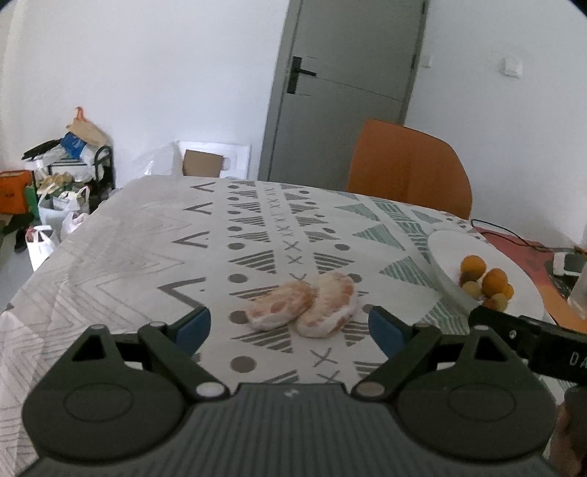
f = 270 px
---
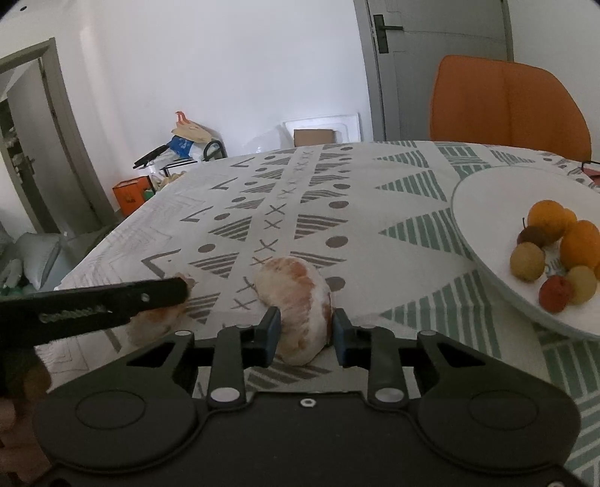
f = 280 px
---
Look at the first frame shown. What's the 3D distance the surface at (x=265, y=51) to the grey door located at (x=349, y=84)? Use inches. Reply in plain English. The real-world distance between the surface at (x=265, y=51) and the grey door located at (x=349, y=84) is approximately 21.2 inches.
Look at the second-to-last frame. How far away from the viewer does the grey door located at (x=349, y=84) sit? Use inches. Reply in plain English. The grey door located at (x=349, y=84) appears at a camera distance of 56.3 inches.
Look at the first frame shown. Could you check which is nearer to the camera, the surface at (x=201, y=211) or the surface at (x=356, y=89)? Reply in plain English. Of the surface at (x=201, y=211) and the surface at (x=356, y=89), the lower depth value goes to the surface at (x=201, y=211).
